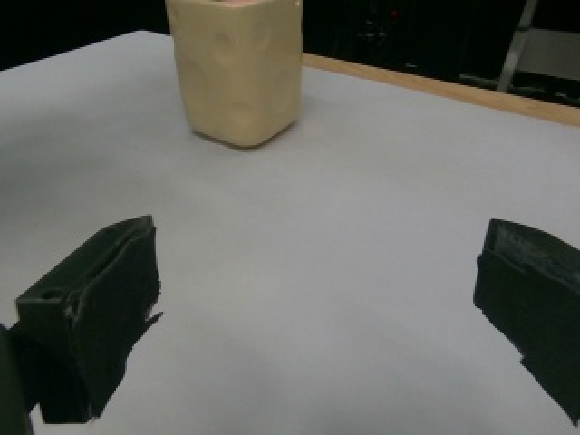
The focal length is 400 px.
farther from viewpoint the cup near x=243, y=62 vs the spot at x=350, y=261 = the cup near x=243, y=62
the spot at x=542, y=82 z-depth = 160.4 centimeters
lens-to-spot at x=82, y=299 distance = 6.2 centimeters
